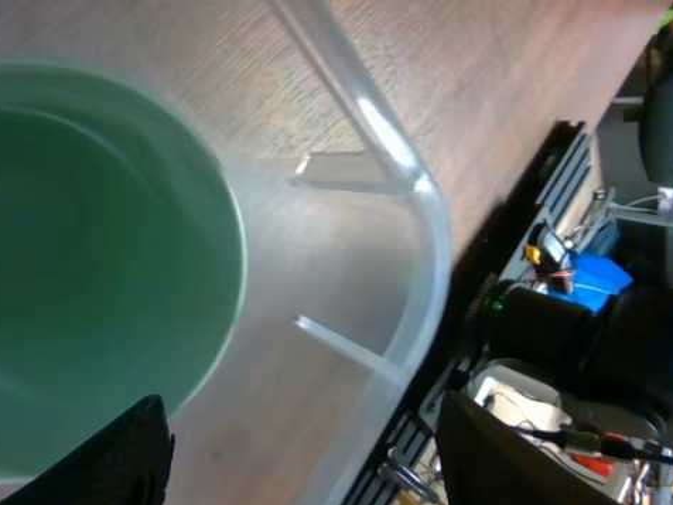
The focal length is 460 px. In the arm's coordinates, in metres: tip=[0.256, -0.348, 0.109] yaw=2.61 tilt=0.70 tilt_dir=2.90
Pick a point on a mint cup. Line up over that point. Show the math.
Mint cup: at (50, 263)
Spot straight below the gripper: (130, 285)
Gap right in the image ~ -0.024 m
Gap up in the image ~ 0.010 m
Image right, in the arm's axes = (cos(yaw), sin(yaw)) = (cos(2.61), sin(2.61)) = (-0.862, 0.507)
Image up, in the arm's axes = (-sin(yaw), cos(yaw)) = (-0.507, -0.862)
Move = gap right * image right + gap up * image up = -0.024 * (-0.862, 0.507) + 0.010 * (-0.507, -0.862) = (0.016, -0.021) m
Target = tip + move = (0.256, -0.348) + (0.016, -0.021) = (0.272, -0.369) m
Distance to move = sqrt(0.016**2 + (-0.021)**2) = 0.026 m
Already lined up (within 0.02 m)? 0.026 >= 0.02, so no
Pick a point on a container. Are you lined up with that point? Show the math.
Container: at (252, 64)
Spot straight below the gripper: (130, 285)
Gap right in the image ~ 0.068 m
Gap up in the image ~ 0.086 m
Image right, in the arm's axes = (cos(yaw), sin(yaw)) = (cos(2.61), sin(2.61)) = (-0.862, 0.507)
Image up, in the arm's axes = (-sin(yaw), cos(yaw)) = (-0.507, -0.862)
Move = gap right * image right + gap up * image up = 0.068 * (-0.862, 0.507) + 0.086 * (-0.507, -0.862) = (-0.102, -0.040) m
Target = tip + move = (0.256, -0.348) + (-0.102, -0.040) = (0.154, -0.388) m
Distance to move = sqrt((-0.102)**2 + (-0.040)**2) = 0.110 m
Lined up (within 0.02 m)? 0.110 >= 0.02, so no
